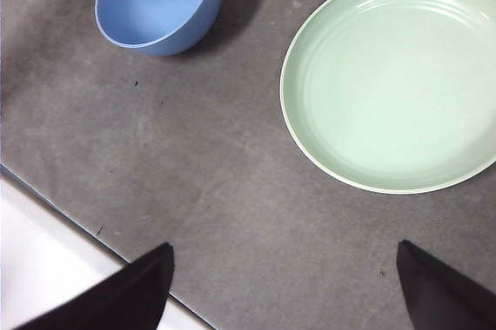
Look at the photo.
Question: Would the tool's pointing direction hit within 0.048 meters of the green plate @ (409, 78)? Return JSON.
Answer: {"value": false}

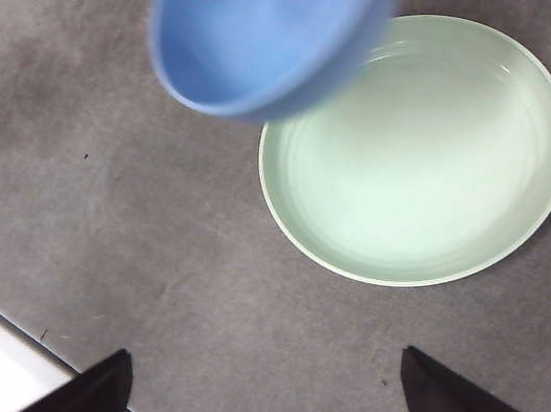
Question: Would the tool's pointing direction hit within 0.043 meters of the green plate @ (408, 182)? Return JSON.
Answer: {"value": false}

